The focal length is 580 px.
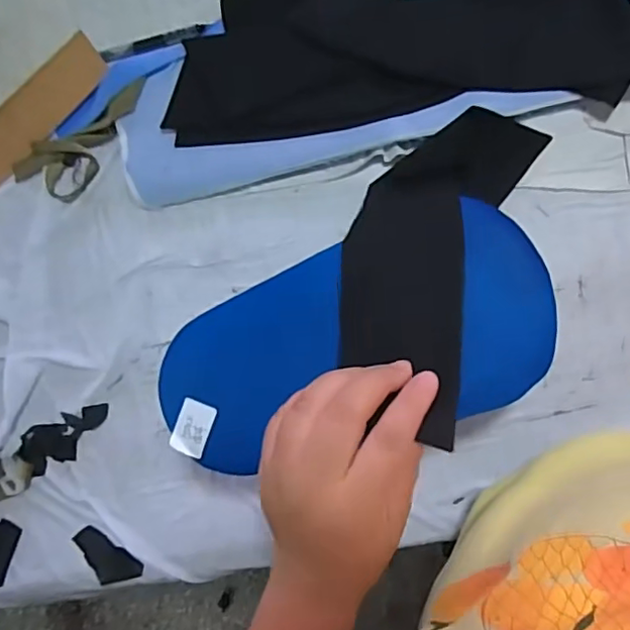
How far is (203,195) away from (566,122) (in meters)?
0.319

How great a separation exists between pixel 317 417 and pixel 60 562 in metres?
0.428

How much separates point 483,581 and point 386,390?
0.391 ft

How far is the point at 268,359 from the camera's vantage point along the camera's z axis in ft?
1.273

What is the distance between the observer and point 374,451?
0.879 ft

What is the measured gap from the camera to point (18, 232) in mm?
583

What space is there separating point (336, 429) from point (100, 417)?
36.8 centimetres

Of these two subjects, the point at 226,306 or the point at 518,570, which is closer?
the point at 518,570

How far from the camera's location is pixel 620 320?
1.483 feet

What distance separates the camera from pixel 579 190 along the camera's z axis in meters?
0.456

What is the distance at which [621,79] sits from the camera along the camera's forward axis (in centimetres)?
41.4

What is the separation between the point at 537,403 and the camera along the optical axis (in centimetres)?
47.0

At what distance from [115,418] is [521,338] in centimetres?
38.6

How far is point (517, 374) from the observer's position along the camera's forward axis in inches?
14.40

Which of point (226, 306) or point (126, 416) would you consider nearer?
point (226, 306)

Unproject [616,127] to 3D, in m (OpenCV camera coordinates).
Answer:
(0.248, -0.154, 0.443)

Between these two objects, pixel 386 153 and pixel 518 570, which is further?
pixel 386 153

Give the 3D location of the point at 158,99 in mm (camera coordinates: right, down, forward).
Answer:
(-130, -187, 525)

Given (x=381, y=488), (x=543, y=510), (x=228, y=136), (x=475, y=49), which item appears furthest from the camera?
(x=228, y=136)

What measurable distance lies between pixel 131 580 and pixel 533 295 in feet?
1.489

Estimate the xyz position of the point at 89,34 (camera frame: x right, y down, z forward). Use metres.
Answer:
(-0.199, -0.255, 0.562)

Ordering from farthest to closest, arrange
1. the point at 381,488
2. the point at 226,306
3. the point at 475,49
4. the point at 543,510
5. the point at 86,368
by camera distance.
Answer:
the point at 86,368, the point at 475,49, the point at 226,306, the point at 543,510, the point at 381,488

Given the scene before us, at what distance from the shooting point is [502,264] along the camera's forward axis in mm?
365
